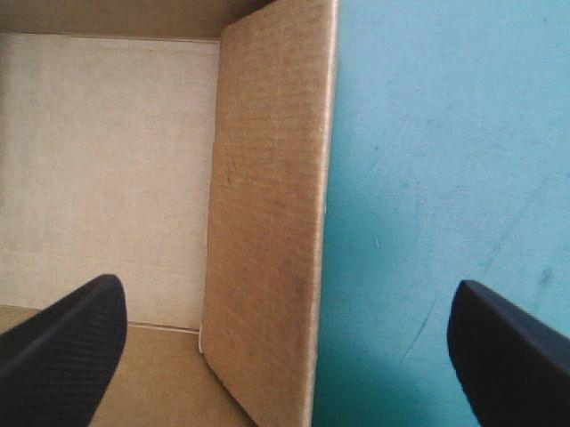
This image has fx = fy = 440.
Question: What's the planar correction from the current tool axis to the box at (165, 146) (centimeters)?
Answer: In the wrist camera view, aligning the jaws with the box takes a move of 8 cm to the left and 0 cm up.

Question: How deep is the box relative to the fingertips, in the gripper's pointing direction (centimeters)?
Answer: The approach-axis offset between the TCP and the box is 16 cm.

